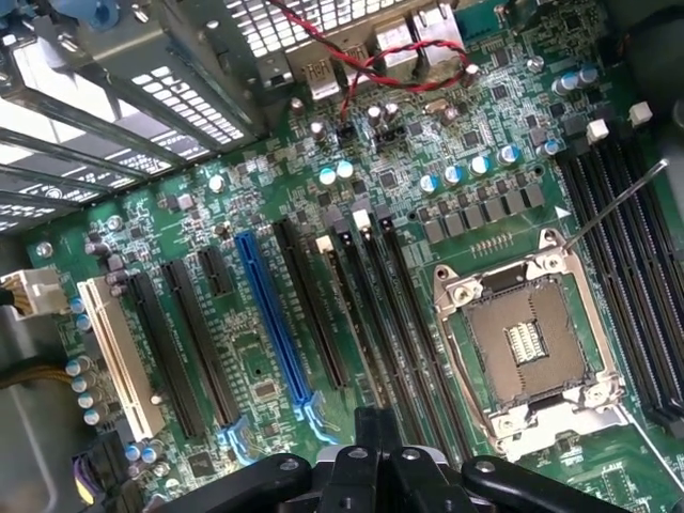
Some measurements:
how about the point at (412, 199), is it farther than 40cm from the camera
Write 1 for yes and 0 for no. 0
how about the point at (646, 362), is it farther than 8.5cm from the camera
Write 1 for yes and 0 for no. 1
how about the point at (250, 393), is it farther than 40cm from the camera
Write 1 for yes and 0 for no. 0
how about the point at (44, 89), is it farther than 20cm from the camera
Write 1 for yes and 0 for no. 0
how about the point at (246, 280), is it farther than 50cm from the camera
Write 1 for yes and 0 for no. 0
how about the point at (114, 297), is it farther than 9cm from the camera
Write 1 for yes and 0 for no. 1
